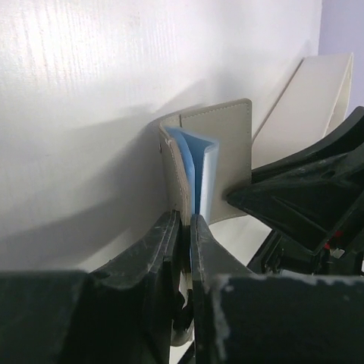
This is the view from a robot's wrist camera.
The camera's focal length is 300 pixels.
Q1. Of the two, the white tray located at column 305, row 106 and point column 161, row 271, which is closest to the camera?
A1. point column 161, row 271

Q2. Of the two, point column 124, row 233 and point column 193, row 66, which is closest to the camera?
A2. point column 124, row 233

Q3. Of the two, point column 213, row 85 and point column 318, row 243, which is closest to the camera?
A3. point column 318, row 243

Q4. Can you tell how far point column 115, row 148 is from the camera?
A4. 17.1 centimetres

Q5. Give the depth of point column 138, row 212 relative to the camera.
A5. 19.6 centimetres

